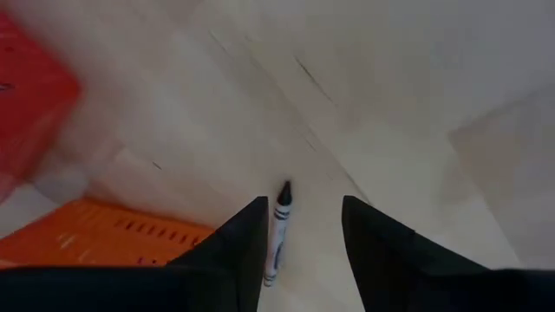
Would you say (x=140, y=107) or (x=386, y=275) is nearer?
(x=386, y=275)

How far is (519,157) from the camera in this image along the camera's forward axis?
11.6 centimetres

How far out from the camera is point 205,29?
0.376ft

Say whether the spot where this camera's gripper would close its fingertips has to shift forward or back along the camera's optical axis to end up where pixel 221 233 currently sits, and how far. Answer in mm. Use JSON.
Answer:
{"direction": "back", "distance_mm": 37}

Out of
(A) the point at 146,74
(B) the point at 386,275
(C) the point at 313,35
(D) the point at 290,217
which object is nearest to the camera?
(B) the point at 386,275

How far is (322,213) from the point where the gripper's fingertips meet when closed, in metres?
0.050

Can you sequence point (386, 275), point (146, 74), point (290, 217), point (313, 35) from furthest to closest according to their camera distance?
1. point (290, 217)
2. point (146, 74)
3. point (313, 35)
4. point (386, 275)

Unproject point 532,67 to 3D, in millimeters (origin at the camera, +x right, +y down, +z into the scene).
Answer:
(89, -32, 98)

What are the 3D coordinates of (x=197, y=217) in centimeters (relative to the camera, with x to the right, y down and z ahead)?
(-5.3, 3.8, 17.9)

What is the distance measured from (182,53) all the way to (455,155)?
127 mm

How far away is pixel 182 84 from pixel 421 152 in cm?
11.3

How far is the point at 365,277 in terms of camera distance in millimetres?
84

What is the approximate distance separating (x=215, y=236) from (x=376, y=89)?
84 mm

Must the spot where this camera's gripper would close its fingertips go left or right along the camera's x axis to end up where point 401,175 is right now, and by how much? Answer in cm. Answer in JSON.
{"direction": "right", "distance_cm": 4.7}

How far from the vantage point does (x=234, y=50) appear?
0.117 meters

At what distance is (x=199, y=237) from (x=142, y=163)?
0.183 ft

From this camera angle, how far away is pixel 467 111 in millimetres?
111

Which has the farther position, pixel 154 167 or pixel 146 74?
pixel 154 167

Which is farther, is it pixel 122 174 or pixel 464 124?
pixel 122 174

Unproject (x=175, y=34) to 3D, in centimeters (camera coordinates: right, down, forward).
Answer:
(-4.4, -5.2, 11.8)

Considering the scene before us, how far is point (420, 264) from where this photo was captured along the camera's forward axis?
0.189 feet

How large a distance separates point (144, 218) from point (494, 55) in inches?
7.83

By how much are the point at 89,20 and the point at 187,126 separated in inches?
2.42

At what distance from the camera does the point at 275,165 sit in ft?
0.474

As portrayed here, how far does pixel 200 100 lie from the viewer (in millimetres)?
133

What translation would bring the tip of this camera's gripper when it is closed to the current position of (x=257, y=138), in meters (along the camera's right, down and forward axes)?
(-0.022, -0.028, 0.028)

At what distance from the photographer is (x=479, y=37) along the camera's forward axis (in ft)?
0.318
